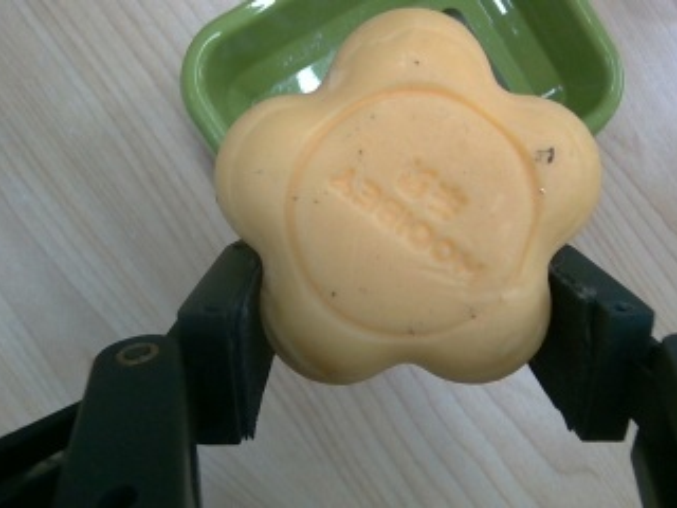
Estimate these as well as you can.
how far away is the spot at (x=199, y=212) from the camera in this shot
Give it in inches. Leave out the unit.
6.7
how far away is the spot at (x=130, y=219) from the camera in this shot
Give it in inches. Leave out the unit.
6.6
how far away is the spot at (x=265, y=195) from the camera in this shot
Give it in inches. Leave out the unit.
2.8
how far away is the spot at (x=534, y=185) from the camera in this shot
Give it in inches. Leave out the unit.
2.7
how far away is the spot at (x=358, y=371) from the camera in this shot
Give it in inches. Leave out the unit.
3.0
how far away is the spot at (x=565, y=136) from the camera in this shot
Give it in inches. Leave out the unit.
2.7
